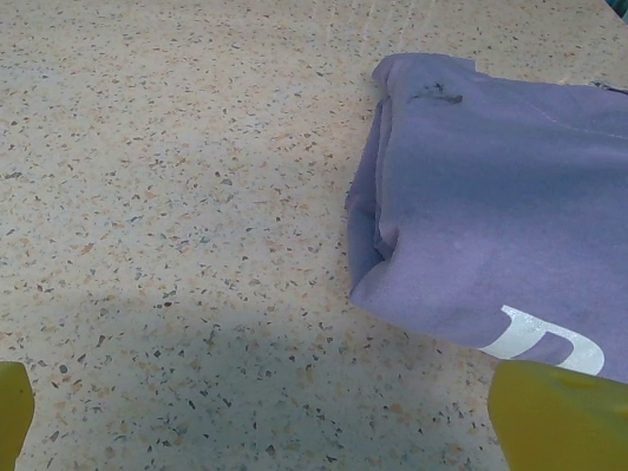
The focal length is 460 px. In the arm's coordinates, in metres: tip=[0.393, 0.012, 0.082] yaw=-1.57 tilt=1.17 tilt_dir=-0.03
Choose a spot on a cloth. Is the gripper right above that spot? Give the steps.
Cloth: at (527, 285)
Going straight down, the gripper lands at: (242, 466)
Error right in the picture ~ 0.086 m
Error up in the picture ~ 0.042 m
Picture right, in the arm's axes = (cos(yaw), sin(yaw)) = (cos(-1.57), sin(-1.57)) = (0.001, -1.000)
Picture up, in the arm's axes = (-sin(yaw), cos(yaw)) = (1.000, 0.001)
Move = error right * picture right + error up * picture up = 0.086 * (0.001, -1.000) + 0.042 * (1.000, 0.001) = (0.042, -0.086) m
New position = tip + move = (0.393, 0.012) + (0.042, -0.086) = (0.435, -0.074) m
Distance to move = sqrt(0.042**2 + (-0.086)**2) = 0.096 m
Lined up (within 0.02 m)? 0.096 >= 0.02, so no
